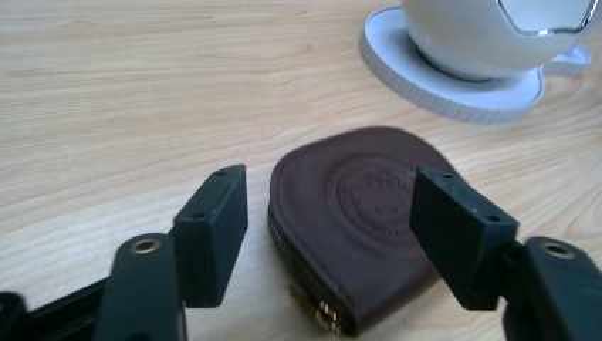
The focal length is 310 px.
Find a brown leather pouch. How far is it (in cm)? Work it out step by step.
Position in the image: (341, 183)
Endpoints: (328, 140), (413, 295)
Apparent size = √((413 - 328)² + (295 - 140)²) = 177 px
Real size ≈ 8.3 cm
Distance from the camera = focal length × real size / apparent size = 310 × 8.3 / 177 = 14.5 cm
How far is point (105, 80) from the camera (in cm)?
20.4
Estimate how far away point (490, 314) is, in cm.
15.0
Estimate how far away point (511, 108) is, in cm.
24.0
